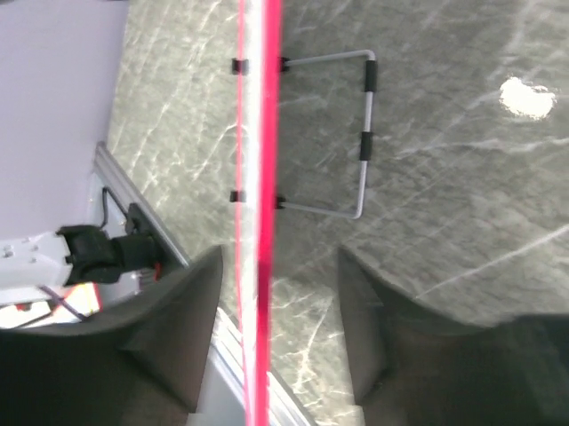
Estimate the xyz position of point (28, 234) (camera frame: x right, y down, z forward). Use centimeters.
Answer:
(-57.8, 5.2, 76.0)

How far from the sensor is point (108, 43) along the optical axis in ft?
2.066

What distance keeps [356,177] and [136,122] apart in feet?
1.503

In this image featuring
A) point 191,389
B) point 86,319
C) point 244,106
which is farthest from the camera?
point 244,106

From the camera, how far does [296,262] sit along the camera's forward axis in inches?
15.52

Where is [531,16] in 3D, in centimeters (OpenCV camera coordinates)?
(16.0, -13.0, 23.1)

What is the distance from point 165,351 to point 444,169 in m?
0.255

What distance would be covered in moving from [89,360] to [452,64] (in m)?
0.296

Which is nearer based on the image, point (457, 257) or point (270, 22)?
point (270, 22)

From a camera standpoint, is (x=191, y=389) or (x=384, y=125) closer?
(x=191, y=389)

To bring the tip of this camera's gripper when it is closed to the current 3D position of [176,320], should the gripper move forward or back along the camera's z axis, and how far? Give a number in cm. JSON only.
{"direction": "back", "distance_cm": 5.7}

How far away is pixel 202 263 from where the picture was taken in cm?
12.0

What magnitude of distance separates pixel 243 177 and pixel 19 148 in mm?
498

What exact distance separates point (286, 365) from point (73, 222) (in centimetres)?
66.0

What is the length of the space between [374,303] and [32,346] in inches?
2.70

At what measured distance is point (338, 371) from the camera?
1.216ft

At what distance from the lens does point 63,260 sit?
0.477m

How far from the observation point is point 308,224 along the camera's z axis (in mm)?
377

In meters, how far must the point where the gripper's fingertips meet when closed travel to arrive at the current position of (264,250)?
0.011

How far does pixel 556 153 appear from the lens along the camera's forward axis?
0.752 feet

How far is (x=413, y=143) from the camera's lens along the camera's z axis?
29.2cm

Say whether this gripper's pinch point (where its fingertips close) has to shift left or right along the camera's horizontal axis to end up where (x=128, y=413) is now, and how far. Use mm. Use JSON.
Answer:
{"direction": "left", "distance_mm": 28}

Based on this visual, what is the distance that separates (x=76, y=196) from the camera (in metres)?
0.779

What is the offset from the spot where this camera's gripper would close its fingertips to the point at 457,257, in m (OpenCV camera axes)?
(0.138, 0.019, 0.129)

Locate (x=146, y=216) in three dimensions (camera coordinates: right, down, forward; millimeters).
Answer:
(-255, 9, 612)

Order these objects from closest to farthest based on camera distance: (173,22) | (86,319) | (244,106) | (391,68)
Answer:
(86,319) → (391,68) → (244,106) → (173,22)
